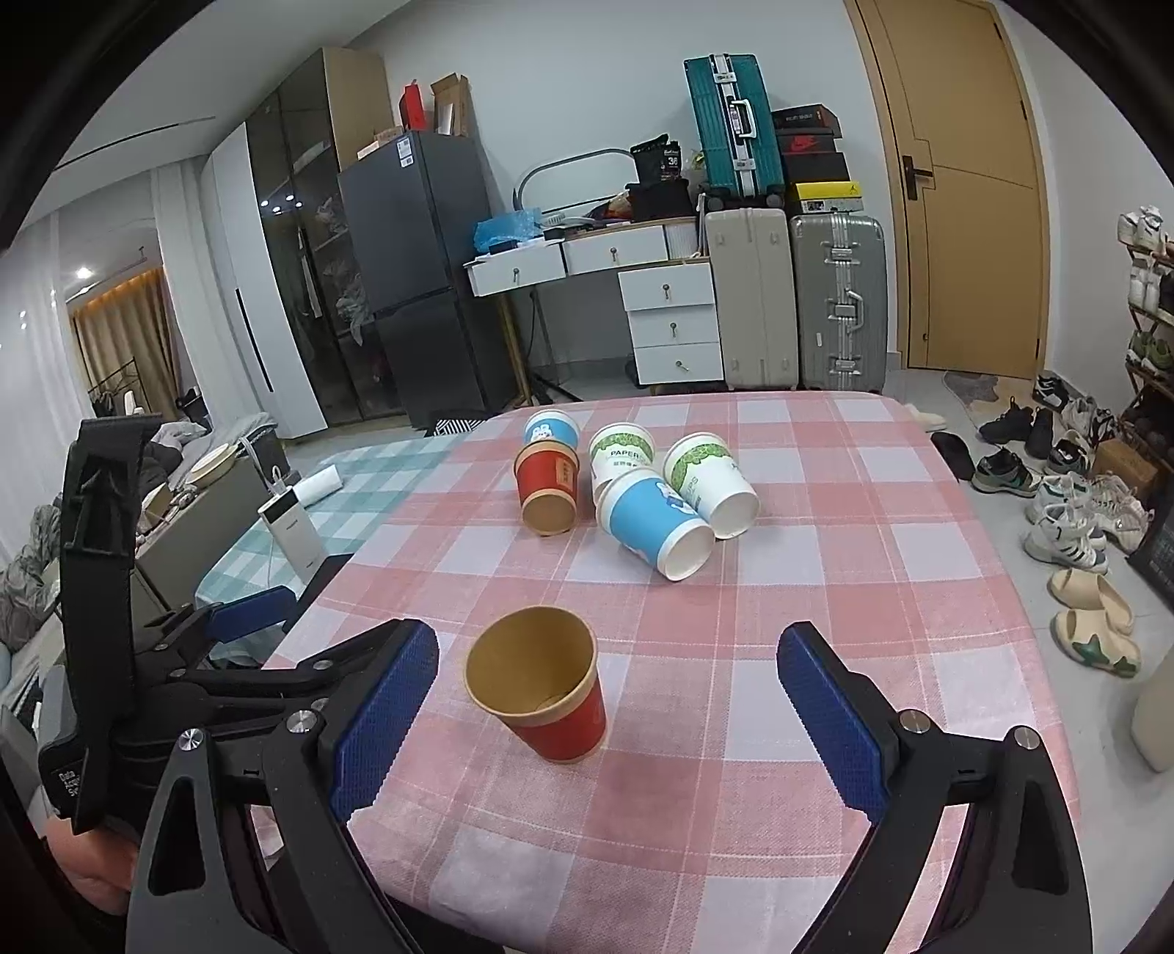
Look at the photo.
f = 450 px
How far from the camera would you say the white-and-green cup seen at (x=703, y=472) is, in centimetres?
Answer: 40.0 cm.
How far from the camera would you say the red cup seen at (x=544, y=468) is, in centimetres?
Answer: 46.4 cm.
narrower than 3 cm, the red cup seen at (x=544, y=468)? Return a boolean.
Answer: False
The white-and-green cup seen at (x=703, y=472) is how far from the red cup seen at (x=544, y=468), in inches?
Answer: 6.5 in.
